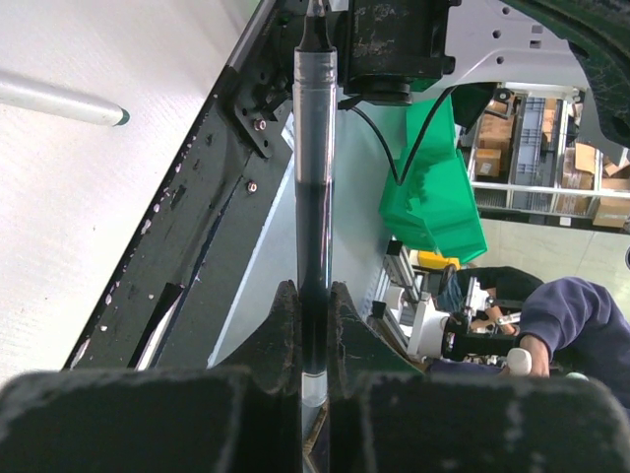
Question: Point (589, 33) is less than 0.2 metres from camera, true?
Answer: Yes

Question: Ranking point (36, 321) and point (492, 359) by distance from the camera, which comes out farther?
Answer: Point (492, 359)

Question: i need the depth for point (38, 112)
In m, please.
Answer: 0.215 metres

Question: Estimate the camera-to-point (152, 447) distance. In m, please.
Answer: 0.031 metres

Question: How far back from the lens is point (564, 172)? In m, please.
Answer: 3.578 metres

